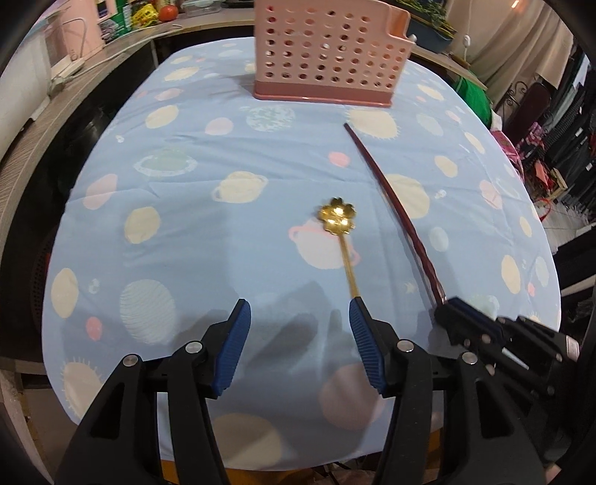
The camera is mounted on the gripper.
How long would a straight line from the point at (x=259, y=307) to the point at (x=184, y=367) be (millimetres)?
I'd say 81 millimetres.

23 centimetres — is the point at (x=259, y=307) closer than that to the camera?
Yes

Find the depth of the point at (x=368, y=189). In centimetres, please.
It's roughly 19.2 centimetres from the lens.

